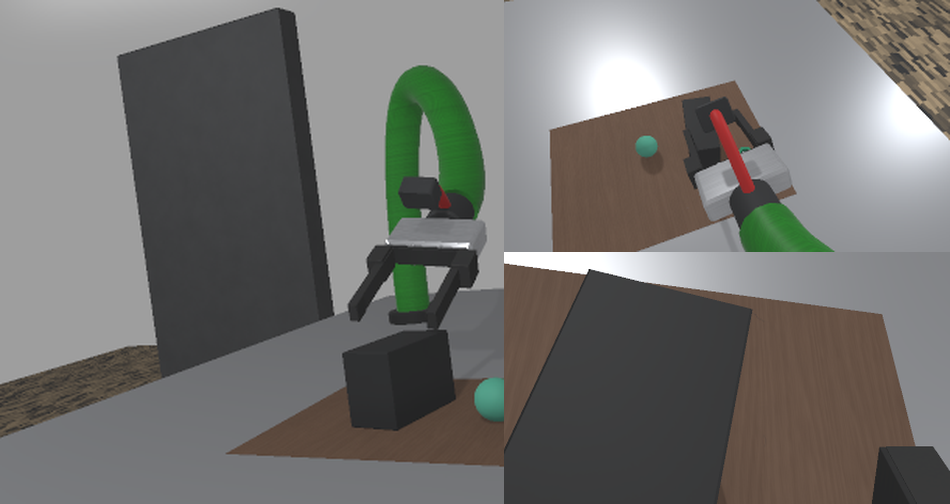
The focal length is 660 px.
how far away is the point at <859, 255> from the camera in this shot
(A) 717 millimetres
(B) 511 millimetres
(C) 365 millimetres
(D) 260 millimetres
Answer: (C) 365 millimetres
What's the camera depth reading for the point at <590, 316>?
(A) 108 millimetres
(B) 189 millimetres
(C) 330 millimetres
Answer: (B) 189 millimetres
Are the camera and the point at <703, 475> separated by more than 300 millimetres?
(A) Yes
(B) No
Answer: (B) No
